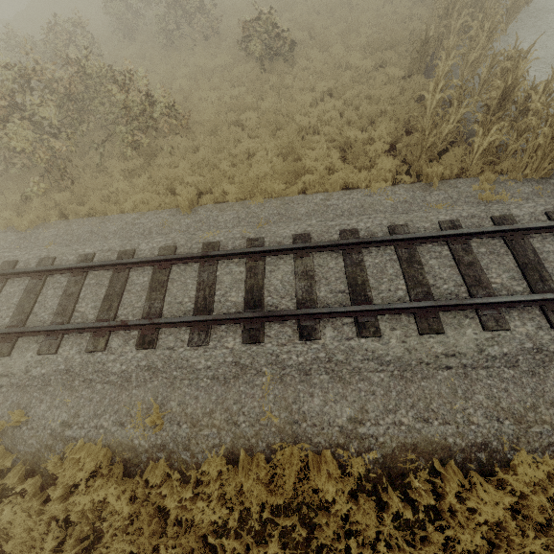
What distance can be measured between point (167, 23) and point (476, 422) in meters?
19.5

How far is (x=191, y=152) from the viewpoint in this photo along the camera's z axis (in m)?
9.92

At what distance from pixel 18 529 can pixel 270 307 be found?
5.28 meters

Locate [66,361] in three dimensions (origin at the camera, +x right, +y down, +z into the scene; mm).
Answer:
(-4085, 1640, 5832)

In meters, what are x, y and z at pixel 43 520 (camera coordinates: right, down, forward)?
(-3.85, 4.01, 4.97)

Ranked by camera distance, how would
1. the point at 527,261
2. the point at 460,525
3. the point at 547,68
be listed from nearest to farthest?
the point at 460,525, the point at 527,261, the point at 547,68

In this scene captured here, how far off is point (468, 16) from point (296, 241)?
11122 millimetres

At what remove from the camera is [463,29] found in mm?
10841

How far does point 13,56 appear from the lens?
514 inches

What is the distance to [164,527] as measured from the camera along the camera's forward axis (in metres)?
4.84

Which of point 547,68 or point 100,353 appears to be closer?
point 100,353

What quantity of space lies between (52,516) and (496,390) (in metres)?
7.44

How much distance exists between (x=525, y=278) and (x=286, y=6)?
56.5ft

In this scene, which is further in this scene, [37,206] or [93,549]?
[37,206]

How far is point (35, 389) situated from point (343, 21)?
1781cm

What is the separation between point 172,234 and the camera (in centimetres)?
753

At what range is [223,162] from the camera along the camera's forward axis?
918 cm

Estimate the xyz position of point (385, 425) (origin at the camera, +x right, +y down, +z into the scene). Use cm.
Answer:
(168, 229, 484)

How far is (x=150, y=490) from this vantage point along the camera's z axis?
4908 millimetres

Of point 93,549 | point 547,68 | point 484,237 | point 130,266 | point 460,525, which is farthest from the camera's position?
point 547,68

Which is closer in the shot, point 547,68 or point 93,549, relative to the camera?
point 93,549

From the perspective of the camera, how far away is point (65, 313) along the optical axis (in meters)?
6.37

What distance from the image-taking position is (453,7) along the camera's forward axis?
1062 cm
